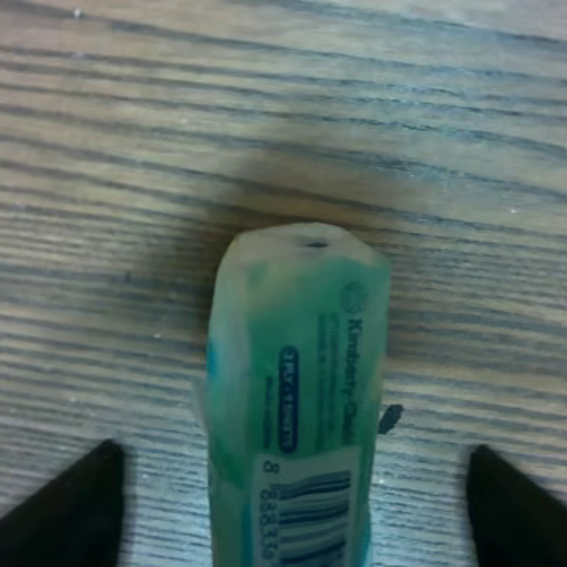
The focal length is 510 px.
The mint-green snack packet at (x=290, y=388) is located 2.7 centimetres from the end effector's fingertips.
